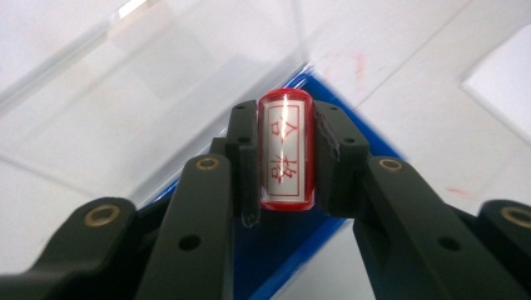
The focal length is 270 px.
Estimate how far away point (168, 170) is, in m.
0.172
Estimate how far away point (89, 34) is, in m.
0.192
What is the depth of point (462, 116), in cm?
18.0
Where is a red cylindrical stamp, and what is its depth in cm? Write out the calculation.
Pixel: (286, 150)
Opposite edges: (286, 89), (286, 209)
Size in pixels = 209 - 89 = 120 px
Real size ≈ 4.4 cm
Depth = focal length * real size / size in pixels = 270 * 4.4 / 120 = 9.9 cm
